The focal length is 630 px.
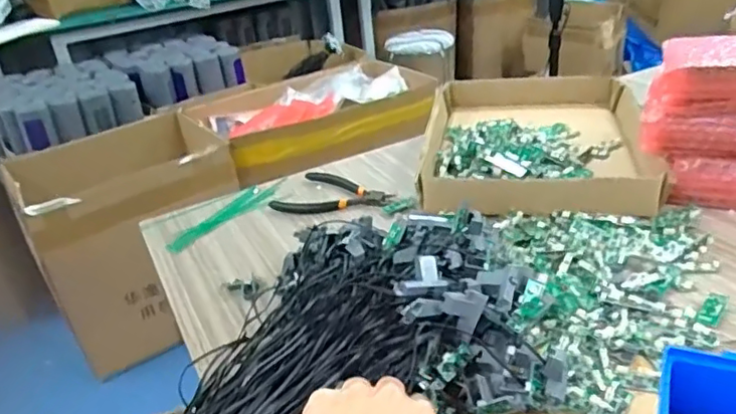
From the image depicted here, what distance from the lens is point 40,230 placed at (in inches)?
55.45

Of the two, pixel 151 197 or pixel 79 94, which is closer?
pixel 151 197

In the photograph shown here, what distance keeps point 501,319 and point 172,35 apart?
2.214m

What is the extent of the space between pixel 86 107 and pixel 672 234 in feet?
5.223

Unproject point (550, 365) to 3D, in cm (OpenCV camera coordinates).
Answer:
(13.7, 11.9, 46.3)

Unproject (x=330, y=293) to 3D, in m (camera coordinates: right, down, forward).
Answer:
(-0.031, 0.072, 0.510)

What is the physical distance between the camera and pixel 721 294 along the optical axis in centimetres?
56.9

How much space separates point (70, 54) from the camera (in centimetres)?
219.3

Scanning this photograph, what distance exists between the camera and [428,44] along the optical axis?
271.8 cm

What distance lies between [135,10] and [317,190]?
174.4cm

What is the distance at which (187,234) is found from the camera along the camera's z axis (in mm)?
771

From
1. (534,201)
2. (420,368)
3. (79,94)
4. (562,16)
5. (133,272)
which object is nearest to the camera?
(420,368)

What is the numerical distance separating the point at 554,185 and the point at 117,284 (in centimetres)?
119.3

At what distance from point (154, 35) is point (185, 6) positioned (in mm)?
162

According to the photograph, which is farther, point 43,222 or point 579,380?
point 43,222

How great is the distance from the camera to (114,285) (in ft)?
5.059

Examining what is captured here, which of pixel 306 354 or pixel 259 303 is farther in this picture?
pixel 259 303

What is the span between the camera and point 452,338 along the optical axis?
475 millimetres

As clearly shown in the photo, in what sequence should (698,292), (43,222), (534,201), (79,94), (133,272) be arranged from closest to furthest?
(698,292) < (534,201) < (43,222) < (133,272) < (79,94)

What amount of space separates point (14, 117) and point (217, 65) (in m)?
0.649

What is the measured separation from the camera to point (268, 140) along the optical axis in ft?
5.480

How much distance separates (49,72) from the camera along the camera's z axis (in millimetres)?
2069

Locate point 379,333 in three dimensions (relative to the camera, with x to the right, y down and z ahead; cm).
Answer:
(0.9, 9.6, 46.8)
